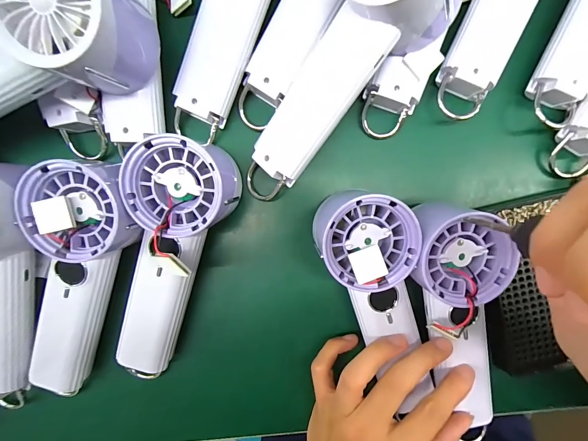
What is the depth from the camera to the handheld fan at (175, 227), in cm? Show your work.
Opposite edges: (165, 133), (159, 376)
Actual size across the line of sight ≈ 16.8 cm
Size in the image = √((165 - 159)² + (376 - 133)²) = 243 px
Focal length ≈ 310 px
Depth = focal length · actual size / size in the image = 310 · 16.8 / 243 = 21.4 cm
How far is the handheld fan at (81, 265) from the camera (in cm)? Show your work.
Opposite edges: (54, 159), (73, 396)
Actual size across the line of sight ≈ 17.5 cm
Size in the image = √((73 - 54)² + (396 - 159)²) = 238 px
Depth = focal length · actual size / size in the image = 310 · 17.5 / 238 = 22.8 cm
